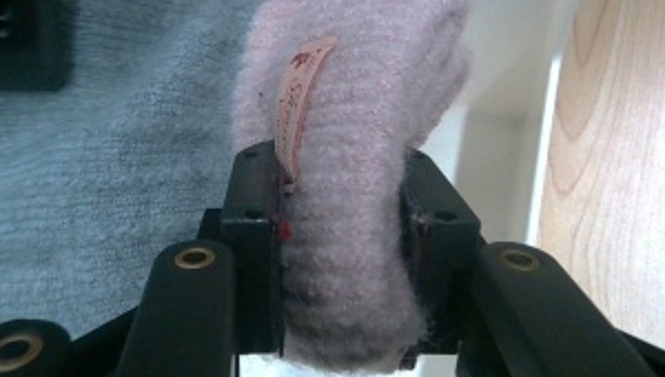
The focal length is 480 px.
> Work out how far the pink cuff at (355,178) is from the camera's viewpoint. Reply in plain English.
Roughly 8.8 centimeters.
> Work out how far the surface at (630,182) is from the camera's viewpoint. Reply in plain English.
Roughly 23.3 centimeters.
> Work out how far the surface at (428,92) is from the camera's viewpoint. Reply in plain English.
Roughly 11.3 centimeters.
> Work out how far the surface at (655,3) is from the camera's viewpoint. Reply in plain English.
Roughly 24.8 centimeters.
